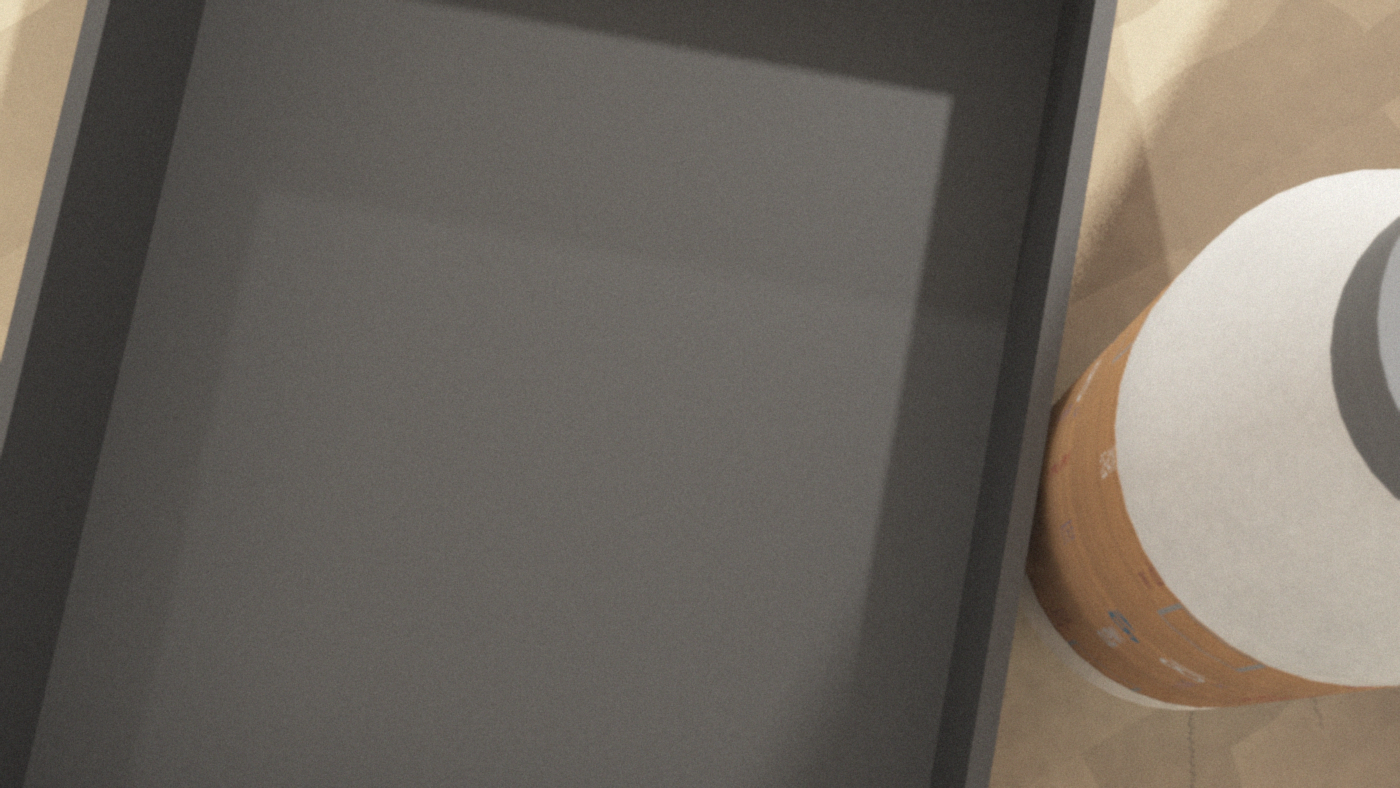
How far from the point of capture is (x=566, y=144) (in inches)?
12.46

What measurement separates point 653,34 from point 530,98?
0.019 metres

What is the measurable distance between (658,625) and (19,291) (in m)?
0.093

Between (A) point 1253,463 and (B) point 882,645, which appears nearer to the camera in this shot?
(A) point 1253,463

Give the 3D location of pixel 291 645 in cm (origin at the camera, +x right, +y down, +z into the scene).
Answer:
(-5.4, 3.4, 30.5)

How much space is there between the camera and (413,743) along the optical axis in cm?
30.3

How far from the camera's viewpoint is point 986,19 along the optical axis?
1.048 feet

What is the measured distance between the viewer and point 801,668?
1.000 feet

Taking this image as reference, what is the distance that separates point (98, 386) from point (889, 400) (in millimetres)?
106

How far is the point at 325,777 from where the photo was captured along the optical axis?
11.90 inches

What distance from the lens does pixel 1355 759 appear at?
1.004ft

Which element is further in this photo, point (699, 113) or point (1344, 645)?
point (699, 113)

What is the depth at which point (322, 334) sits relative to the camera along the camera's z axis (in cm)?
31.2

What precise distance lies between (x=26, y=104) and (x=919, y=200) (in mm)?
125

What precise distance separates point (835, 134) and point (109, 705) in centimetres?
12.5

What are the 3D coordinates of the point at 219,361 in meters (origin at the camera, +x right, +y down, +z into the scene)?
(-0.065, -0.004, 0.311)

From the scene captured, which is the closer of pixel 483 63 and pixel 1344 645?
pixel 1344 645

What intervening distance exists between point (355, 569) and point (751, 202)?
0.073 m

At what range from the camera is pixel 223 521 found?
1.010 ft

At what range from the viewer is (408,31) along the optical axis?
1.047 feet

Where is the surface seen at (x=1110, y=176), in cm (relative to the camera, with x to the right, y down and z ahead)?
(5.7, -3.0, 31.9)
